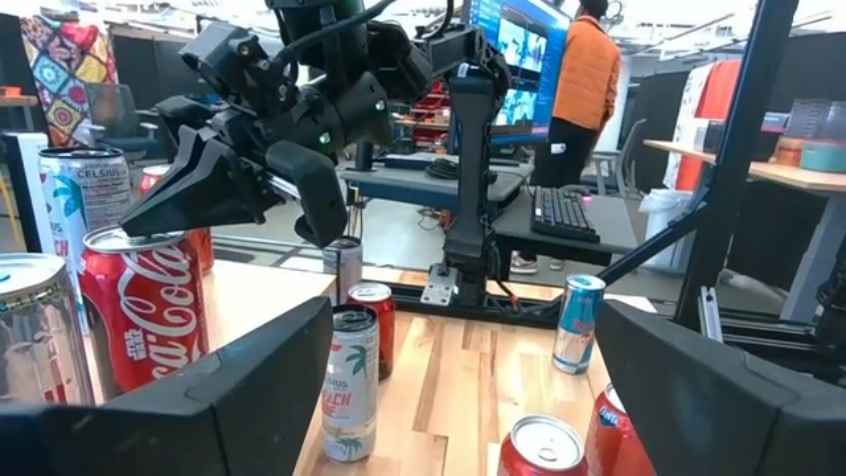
Query: To get the red Zero can at (x=139, y=278) to the slim silver can at (x=45, y=376), which way does it have to go in the frame: down or up?
Result: Down.
Query: Would you say my fingertips are to the right of the slim silver can at (x=45, y=376)? Reply YES or NO.
Result: YES.
Query: Does a forward translation of 0.072 meters leave the gripper's fingertips short of the point level with the red Zero can at (x=139, y=278)? Reply YES or NO.
Result: YES.
Query: Tell me: which way should the gripper move sideways to avoid the red Zero can at (x=139, y=278), left or right?
Result: Right.
